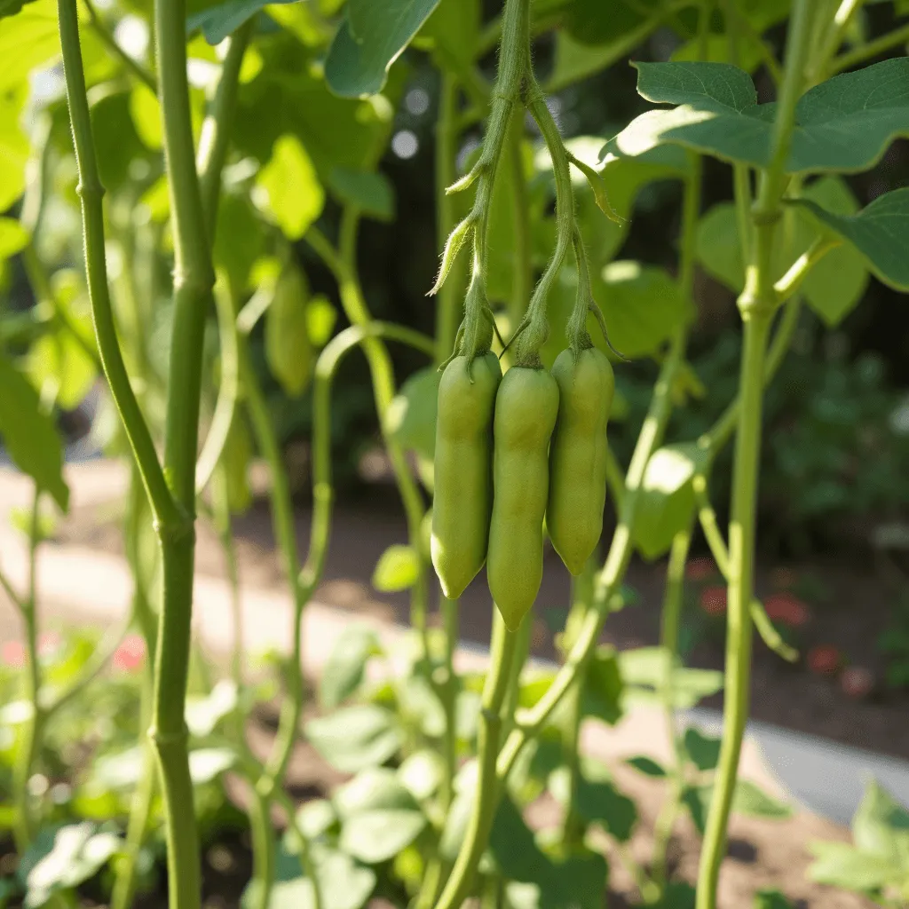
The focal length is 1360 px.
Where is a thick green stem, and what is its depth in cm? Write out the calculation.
Location: (747, 458)
Edge pixels: (709, 904), (804, 0)
Size in pixels = √((804 − 709)² + (904 − 0)²) = 909 px
True size ≈ 29.3 cm
Depth = focal length × true size / size in pixels = 1360 × 29.3 / 909 = 43.8 cm
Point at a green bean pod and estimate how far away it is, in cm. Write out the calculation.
Location: (519, 488)
Edge pixels: (509, 630), (528, 368)
Size in pixels = √((528 − 509)² + (630 − 368)²) = 263 px
True size ≈ 6.4 cm
Depth = focal length × true size / size in pixels = 1360 × 6.4 / 263 = 33.1 cm
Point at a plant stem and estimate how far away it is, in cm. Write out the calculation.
Location: (610, 569)
Edge pixels: (504, 777), (683, 329)
Size in pixels = √((683 − 504)² + (777 − 329)²) = 482 px
True size ≈ 16.7 cm
Depth = focal length × true size / size in pixels = 1360 × 16.7 / 482 = 47.1 cm
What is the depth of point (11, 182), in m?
0.54
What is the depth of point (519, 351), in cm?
33.2
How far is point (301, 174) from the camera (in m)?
0.62
